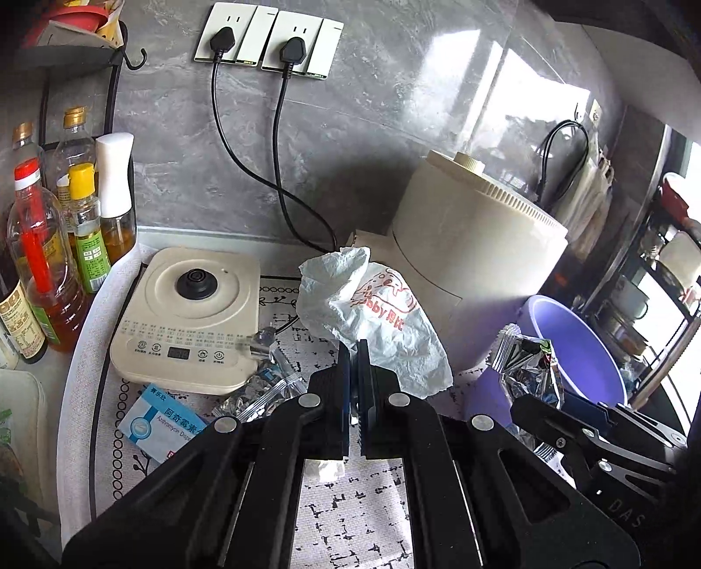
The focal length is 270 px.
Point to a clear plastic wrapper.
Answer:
(259, 393)

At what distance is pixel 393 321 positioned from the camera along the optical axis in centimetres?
13.5

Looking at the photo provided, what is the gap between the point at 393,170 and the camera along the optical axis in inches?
15.52

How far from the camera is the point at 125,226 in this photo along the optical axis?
0.259 m

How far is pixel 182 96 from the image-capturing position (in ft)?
0.770

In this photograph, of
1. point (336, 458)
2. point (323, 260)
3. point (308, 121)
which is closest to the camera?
point (336, 458)

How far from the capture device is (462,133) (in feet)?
1.237

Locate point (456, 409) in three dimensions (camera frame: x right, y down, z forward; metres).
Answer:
(0.144, 0.174, 0.312)

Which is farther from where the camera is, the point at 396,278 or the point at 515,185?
the point at 515,185

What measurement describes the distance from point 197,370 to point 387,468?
216 millimetres

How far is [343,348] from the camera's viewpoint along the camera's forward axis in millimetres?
115

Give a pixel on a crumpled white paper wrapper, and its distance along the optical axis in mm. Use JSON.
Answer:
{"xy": [373, 319], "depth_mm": 128}

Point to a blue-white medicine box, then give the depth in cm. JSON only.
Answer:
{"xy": [160, 420], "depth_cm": 17.2}

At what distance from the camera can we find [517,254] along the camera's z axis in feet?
0.775

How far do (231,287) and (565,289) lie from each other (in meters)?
0.839

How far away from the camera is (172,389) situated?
20.8 cm

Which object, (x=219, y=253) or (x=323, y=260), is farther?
(x=219, y=253)

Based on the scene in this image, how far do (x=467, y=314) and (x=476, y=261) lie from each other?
2.66 inches

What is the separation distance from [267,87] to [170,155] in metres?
0.160

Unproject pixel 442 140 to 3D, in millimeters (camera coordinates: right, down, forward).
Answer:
(151, -227, 378)
